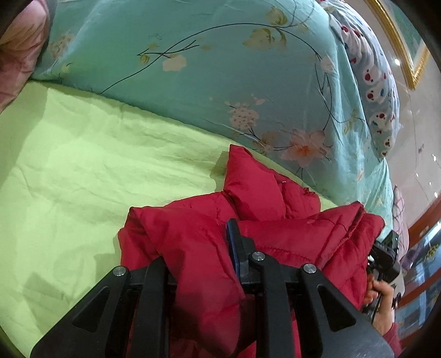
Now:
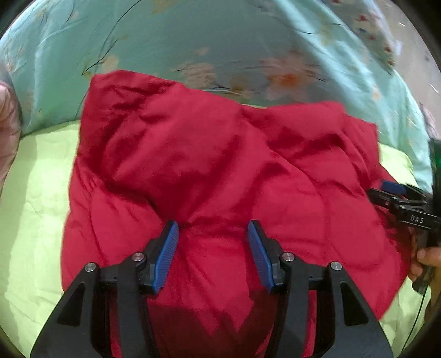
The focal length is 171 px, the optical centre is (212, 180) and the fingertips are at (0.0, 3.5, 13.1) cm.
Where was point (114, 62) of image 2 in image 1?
[180, 64]
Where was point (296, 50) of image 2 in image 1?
[323, 131]
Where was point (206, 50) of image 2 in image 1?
[262, 102]
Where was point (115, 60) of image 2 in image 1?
[182, 62]
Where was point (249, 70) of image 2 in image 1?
[282, 132]
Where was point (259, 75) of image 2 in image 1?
[286, 138]
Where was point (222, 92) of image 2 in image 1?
[251, 140]
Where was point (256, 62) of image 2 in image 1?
[290, 129]
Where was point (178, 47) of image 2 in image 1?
[244, 88]
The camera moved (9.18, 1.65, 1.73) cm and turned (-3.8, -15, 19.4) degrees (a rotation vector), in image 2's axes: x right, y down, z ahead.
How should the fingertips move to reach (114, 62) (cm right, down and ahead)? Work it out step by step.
Match in image 1: (180, 64)
Lens distortion: too large to triangulate
Depth by eye ≈ 16.5 cm
Right of the camera ≈ -13.6 cm
Down from the camera ≈ -16.4 cm
From the fingertips = (right, down, depth) - fingertips = (-13.6, -16.4, 16.5) - (0.0, 3.5, 13.1) = (-13.6, -19.9, 3.4) cm
Would closing now pinch that exact spot? no
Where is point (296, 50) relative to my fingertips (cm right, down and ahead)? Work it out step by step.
Match in image 1: (323, 131)
Lens distortion: large, but it mostly cancels out here
Corrected for the turn = (323, 131) rotated by (3.8, 15, -19.4) degrees = (372, 53)
Disparity in x = 372 - 296 = 76 px
Pixels from centre = 372 - 212 = 160 px
Depth = (focal length × move right - pixels from centre × move ahead) / disparity = (171 × 9.18 - 160 × 1.73) / 76 = (1569.78 - 276.8) / 76 = 1292.98 / 76 = 17.0 cm
Right of the camera ≈ 12.1 cm
Down from the camera ≈ -18.9 cm
From the fingertips = (right, down, depth) - fingertips = (12.1, -18.9, 17.0) - (0.0, 3.5, 13.1) = (12.1, -22.4, 3.9) cm
Would closing now pinch that exact spot? no
